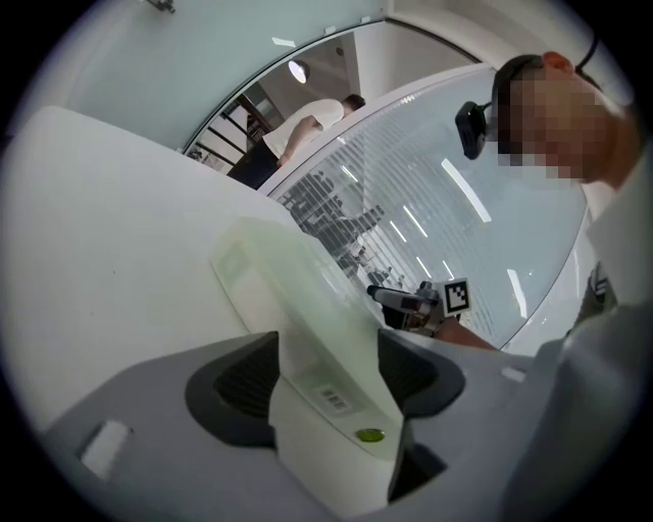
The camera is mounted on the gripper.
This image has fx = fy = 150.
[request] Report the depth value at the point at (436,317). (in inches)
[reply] around 9.3 in
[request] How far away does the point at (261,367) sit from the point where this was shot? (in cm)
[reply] around 6.4 cm
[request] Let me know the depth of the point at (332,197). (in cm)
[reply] around 52.5 cm
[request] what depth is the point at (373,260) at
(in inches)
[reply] around 20.2 in
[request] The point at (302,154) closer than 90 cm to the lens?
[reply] yes
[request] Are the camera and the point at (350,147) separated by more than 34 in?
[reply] no
